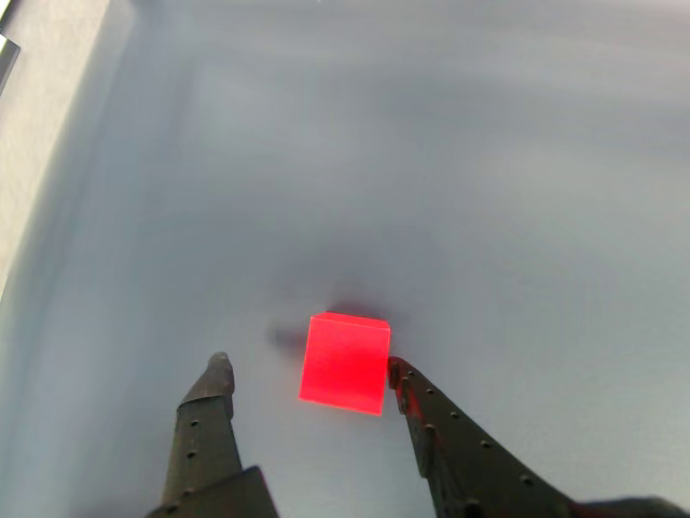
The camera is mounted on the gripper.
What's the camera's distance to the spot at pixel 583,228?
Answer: 5.7 inches
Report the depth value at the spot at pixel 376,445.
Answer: 5.5 inches
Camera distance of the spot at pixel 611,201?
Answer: 5.7 inches
